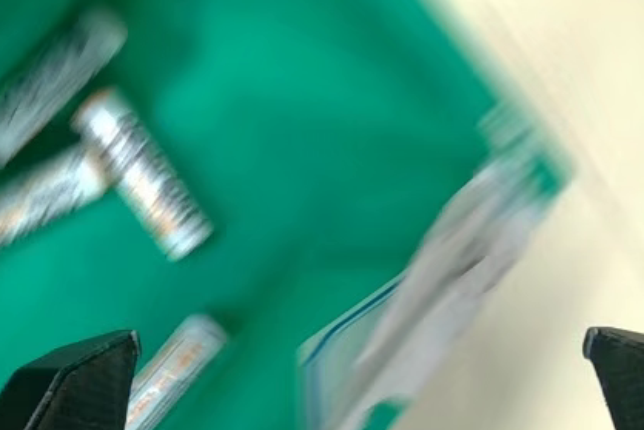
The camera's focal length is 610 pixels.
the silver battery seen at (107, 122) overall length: 5 cm
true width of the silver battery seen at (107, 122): 2 cm
